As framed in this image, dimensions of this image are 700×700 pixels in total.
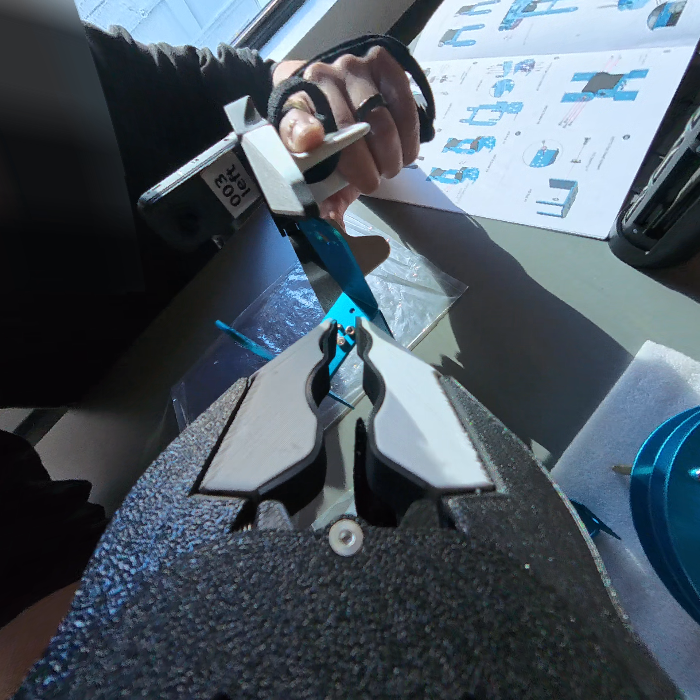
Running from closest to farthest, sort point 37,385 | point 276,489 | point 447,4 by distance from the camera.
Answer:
1. point 276,489
2. point 37,385
3. point 447,4

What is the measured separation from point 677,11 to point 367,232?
1.110ft

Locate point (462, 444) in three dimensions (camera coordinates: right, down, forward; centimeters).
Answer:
(2.8, 2.3, 7.3)

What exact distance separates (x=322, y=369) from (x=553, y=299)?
0.751 feet

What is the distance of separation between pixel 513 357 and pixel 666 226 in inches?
4.89

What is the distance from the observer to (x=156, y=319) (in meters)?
0.403

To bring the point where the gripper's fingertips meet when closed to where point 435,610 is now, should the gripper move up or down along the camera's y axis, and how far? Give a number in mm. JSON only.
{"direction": "down", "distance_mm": 53}

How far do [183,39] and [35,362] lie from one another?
1854 millimetres

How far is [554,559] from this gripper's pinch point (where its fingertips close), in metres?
0.119

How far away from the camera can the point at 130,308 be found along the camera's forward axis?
0.382m

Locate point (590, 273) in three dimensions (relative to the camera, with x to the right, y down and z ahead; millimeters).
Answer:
(194, -62, 237)

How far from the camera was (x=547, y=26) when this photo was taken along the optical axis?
1.047 ft

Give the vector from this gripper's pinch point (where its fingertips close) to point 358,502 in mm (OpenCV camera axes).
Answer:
(8, 139, 86)

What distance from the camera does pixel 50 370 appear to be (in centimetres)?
35.6

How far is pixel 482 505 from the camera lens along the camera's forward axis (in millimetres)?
60

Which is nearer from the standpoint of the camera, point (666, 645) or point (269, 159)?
point (269, 159)

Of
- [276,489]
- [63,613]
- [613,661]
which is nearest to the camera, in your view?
[613,661]

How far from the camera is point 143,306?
15.39 inches

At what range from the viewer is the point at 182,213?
0.696 feet

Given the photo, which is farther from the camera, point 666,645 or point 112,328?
point 112,328

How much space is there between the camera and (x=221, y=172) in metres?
0.214

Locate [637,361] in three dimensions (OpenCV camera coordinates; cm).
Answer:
(20.1, 0.8, 20.6)

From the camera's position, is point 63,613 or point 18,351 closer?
point 63,613

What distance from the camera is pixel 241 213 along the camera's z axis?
0.239 meters

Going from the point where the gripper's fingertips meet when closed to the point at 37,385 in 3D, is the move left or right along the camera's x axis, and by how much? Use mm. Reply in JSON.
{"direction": "left", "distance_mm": 378}

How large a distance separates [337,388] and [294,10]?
2142 millimetres

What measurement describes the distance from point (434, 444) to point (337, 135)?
14.1 cm
